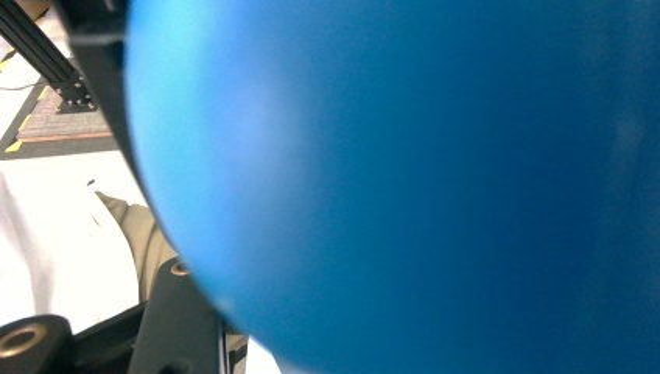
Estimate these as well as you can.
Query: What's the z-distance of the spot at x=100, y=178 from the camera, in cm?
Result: 108.2 centimeters.
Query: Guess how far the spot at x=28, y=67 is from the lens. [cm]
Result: 150.0 centimeters.
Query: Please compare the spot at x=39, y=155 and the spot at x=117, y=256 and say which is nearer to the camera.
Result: The spot at x=117, y=256.
